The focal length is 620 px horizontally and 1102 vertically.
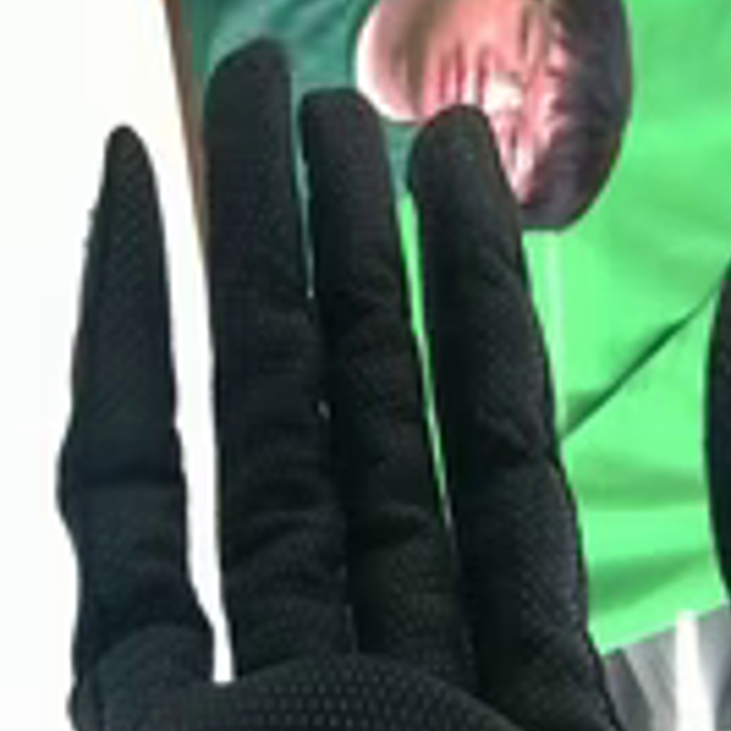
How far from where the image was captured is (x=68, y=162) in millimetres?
273

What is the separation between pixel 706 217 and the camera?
1028 mm

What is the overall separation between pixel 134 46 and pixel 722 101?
3.139ft

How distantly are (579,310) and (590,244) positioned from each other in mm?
64

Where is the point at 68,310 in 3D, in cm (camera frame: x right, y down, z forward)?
(-12.6, -1.3, 26.0)

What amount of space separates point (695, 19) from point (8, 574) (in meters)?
1.059

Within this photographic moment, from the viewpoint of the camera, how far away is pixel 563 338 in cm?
106.3

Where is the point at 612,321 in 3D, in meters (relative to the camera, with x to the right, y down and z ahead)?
(0.415, -0.041, 1.053)

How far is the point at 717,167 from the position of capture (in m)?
1.017

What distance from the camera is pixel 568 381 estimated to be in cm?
107.3

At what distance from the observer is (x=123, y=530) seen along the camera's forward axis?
0.106 metres

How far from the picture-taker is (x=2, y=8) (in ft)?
0.784

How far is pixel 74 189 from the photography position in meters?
0.276

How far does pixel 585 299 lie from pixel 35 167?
37.21 inches

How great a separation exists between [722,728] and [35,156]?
217.6 cm

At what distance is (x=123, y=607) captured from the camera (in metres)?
0.104

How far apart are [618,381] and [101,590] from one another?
1.072 meters

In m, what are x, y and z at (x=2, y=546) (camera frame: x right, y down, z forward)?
(-0.124, 0.035, 0.207)
